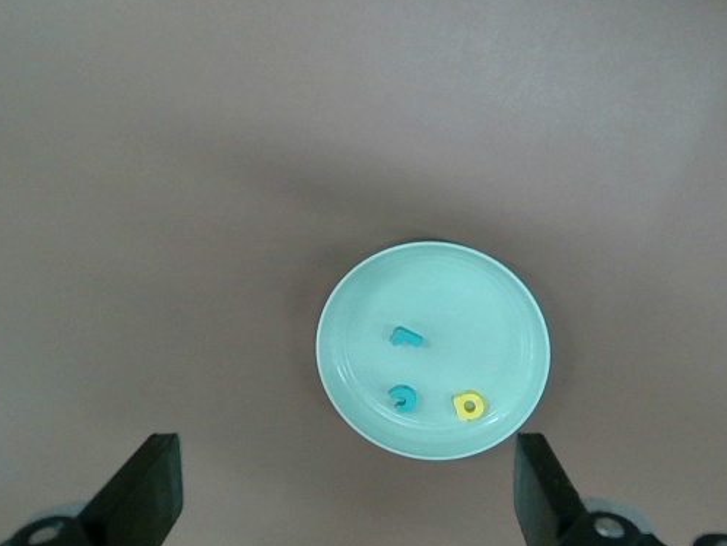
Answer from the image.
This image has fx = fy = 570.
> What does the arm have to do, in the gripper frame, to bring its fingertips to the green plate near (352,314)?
left by 1.9 centimeters, then down by 4.1 centimeters, then forward by 33.3 centimeters
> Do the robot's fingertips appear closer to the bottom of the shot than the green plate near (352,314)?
yes
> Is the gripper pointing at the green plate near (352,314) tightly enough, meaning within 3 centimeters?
no
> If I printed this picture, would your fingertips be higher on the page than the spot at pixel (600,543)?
yes
